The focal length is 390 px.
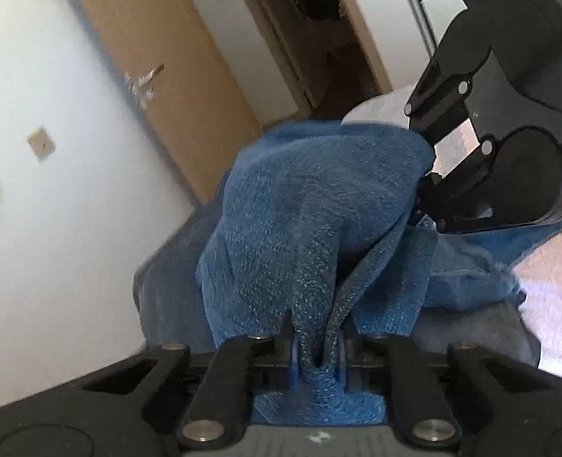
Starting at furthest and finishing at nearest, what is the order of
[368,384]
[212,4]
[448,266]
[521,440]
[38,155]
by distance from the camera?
[212,4] → [38,155] → [448,266] → [368,384] → [521,440]

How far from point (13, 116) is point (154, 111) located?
23.46 inches

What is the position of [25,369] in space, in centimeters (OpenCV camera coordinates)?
(-68.3, 36.5, 83.3)

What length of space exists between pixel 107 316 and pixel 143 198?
473 mm

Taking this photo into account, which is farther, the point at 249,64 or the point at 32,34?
the point at 249,64

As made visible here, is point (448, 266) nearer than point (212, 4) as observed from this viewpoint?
Yes

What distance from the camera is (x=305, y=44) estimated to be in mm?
3099

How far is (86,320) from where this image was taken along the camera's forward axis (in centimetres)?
106.7

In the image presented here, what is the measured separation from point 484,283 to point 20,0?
1538mm

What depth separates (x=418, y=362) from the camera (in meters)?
0.086

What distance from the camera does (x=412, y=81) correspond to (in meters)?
1.802

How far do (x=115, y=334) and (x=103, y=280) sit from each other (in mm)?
174

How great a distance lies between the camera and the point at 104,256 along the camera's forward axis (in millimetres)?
1191

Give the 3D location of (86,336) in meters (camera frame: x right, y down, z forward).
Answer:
(-0.584, 0.317, 1.047)

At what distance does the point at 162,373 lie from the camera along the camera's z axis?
0.084 m

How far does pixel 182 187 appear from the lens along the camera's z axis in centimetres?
162.4

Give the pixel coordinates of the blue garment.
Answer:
(316, 223)

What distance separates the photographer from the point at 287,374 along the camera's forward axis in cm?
9.9
